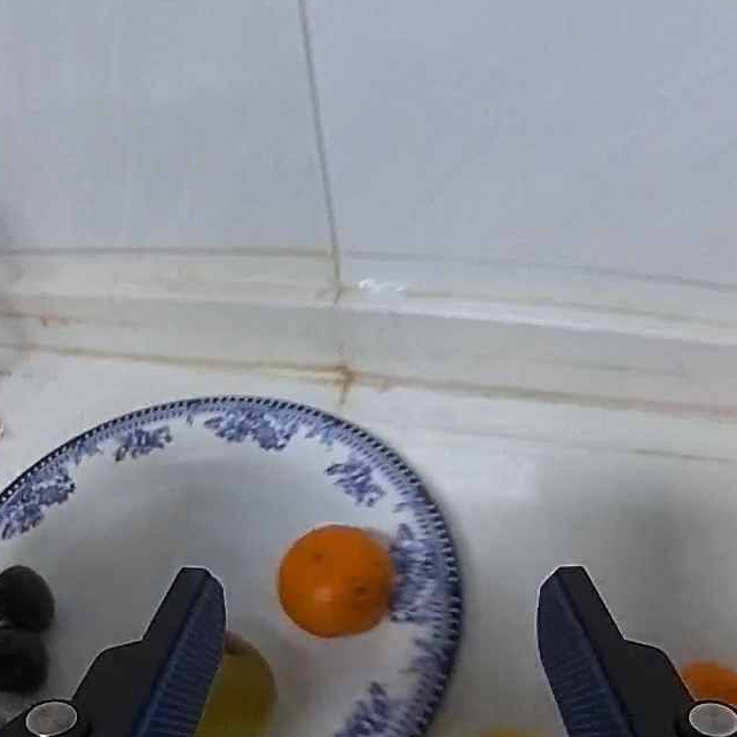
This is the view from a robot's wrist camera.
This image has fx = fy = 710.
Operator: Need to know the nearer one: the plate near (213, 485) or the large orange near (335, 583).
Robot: the large orange
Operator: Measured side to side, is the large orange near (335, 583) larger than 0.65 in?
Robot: yes
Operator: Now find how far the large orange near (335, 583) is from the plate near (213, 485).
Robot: 9.3 cm
